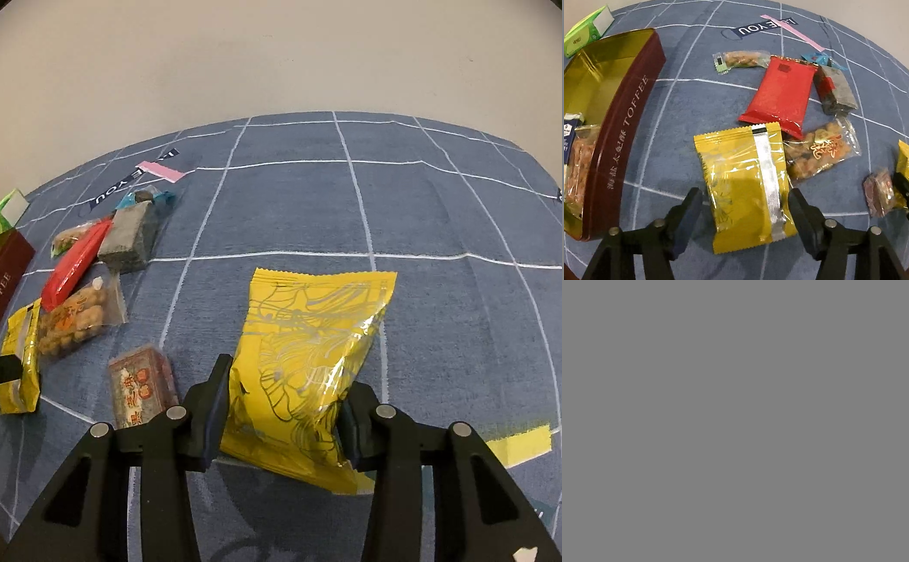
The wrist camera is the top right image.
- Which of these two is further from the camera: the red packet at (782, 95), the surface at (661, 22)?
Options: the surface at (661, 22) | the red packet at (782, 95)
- the surface at (661, 22)
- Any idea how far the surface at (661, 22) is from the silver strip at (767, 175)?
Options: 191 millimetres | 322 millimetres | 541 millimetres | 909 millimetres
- 322 millimetres
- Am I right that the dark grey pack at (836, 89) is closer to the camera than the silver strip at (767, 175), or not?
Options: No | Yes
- No
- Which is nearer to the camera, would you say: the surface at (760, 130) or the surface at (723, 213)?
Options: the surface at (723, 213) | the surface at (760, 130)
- the surface at (723, 213)
